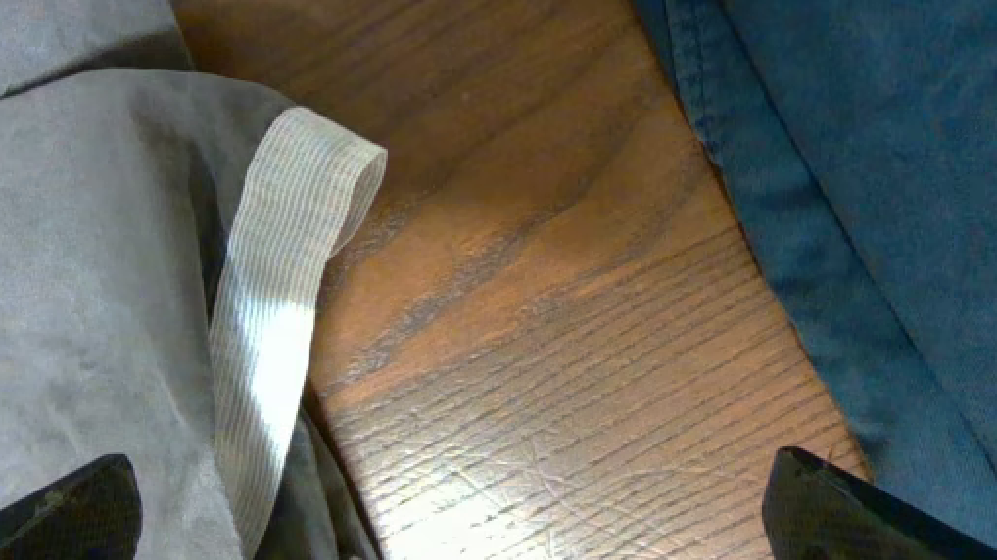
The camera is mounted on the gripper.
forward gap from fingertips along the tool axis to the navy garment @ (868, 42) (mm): 91
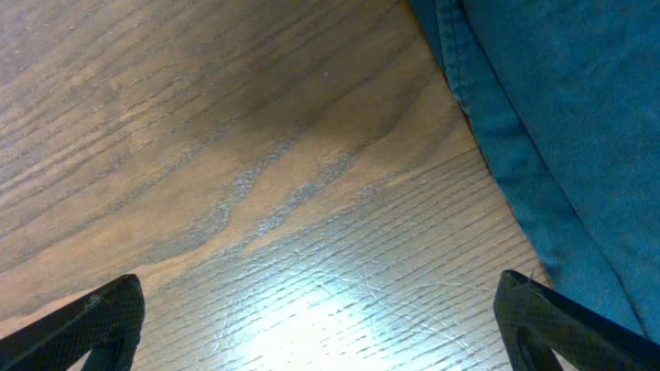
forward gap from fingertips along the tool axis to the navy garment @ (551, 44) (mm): 92
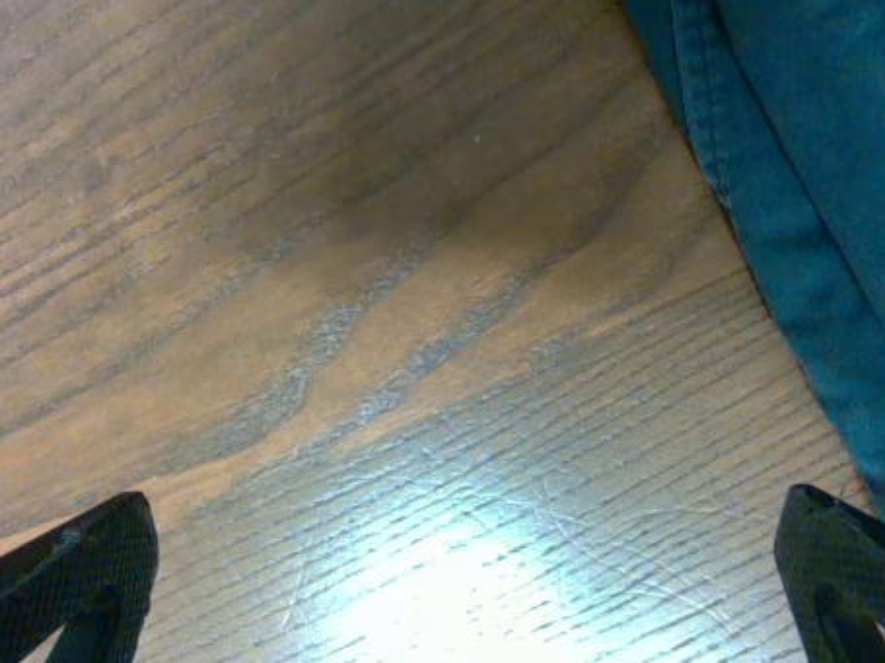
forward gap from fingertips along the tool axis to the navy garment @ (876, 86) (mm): 91
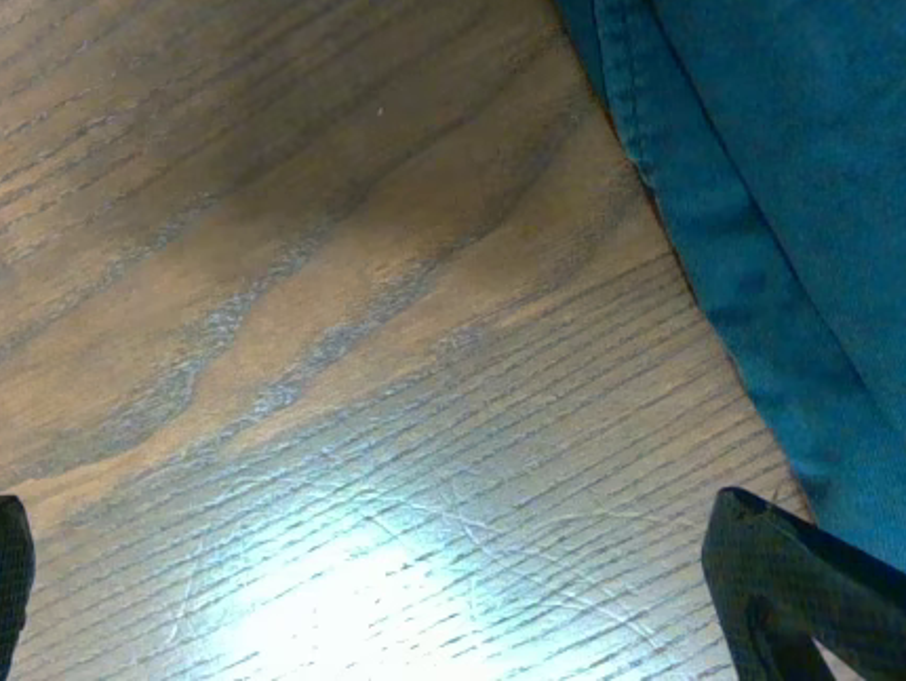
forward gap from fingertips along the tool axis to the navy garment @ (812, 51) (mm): 92
